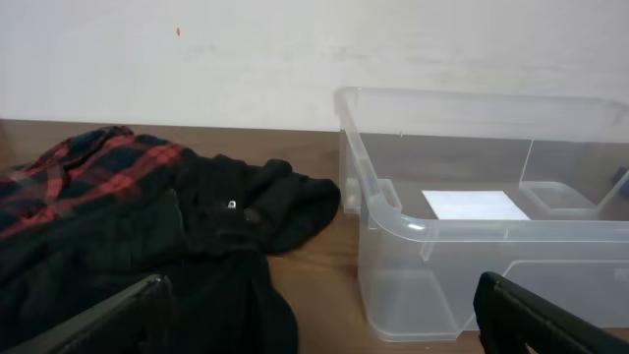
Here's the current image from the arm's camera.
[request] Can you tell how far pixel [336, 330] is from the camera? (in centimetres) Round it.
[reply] The depth is 26 cm.
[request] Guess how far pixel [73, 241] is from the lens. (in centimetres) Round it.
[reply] About 26 cm from the camera.
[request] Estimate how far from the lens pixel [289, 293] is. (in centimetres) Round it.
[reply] About 29 cm.
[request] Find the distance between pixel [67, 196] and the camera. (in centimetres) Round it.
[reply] That's 33 cm.
